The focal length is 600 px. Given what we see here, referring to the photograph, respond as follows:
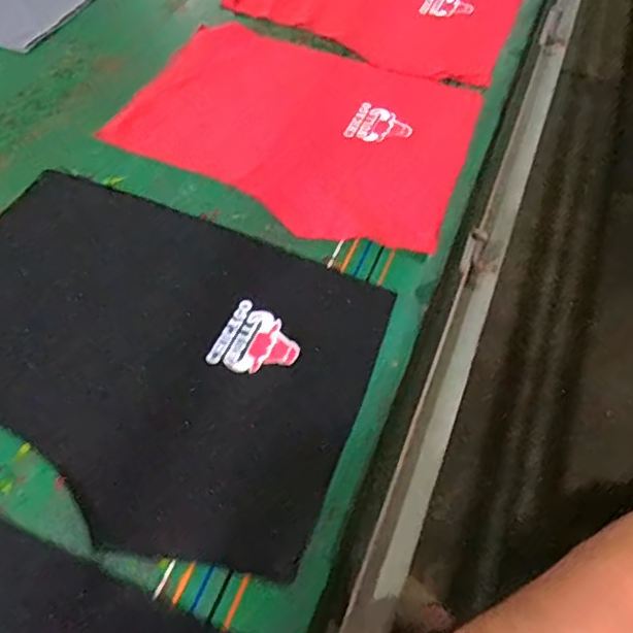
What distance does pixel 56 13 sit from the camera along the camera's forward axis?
97.4cm

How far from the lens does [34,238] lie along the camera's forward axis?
708 mm

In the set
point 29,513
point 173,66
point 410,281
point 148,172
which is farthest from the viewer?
point 173,66

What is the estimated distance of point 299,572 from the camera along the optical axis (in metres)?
0.52

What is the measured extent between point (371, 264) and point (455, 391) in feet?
0.57

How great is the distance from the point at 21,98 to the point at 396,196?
54.8 cm

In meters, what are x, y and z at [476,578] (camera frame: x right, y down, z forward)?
(0.137, 0.223, 0.507)

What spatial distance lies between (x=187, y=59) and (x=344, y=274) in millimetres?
451

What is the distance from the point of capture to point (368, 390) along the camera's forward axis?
611 mm

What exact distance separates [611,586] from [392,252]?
43.5 cm

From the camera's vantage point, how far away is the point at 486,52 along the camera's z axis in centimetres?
107.3

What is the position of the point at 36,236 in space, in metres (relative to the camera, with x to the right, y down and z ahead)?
(-0.334, -0.095, 0.710)

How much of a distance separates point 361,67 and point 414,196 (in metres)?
0.28

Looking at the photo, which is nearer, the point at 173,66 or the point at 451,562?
the point at 451,562

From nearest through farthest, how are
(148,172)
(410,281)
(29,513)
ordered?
(29,513) < (410,281) < (148,172)

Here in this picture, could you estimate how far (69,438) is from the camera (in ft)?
1.86

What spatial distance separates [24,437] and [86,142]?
16.25 inches

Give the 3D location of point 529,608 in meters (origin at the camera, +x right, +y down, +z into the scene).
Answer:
(0.121, 0.166, 0.339)

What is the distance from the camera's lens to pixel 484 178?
2.681 ft

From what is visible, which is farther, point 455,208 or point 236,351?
point 455,208

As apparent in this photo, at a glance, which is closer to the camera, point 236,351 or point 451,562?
point 451,562

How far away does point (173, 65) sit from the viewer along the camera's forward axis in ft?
2.87

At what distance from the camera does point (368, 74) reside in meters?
0.90
